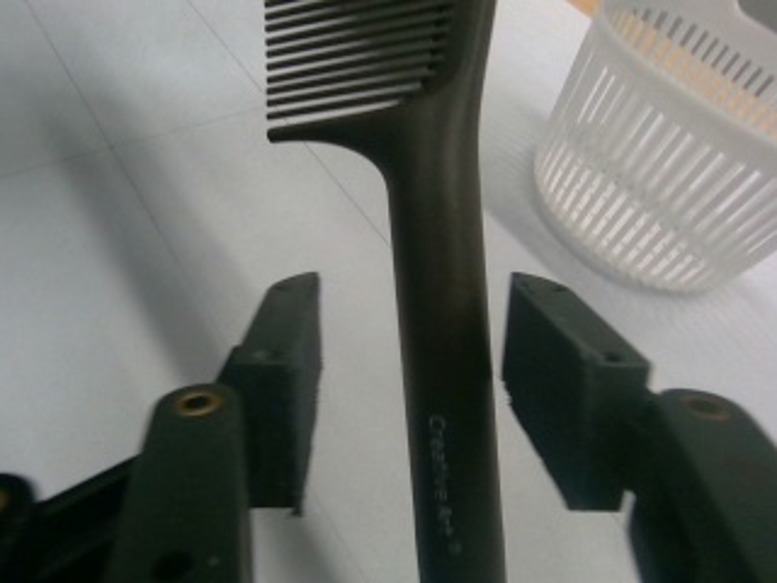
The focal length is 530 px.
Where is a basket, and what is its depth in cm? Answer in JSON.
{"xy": [712, 144], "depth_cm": 20.2}
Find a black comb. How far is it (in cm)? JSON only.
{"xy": [375, 61], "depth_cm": 8.7}
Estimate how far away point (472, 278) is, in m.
0.088
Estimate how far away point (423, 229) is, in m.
0.088
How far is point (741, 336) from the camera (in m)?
0.264
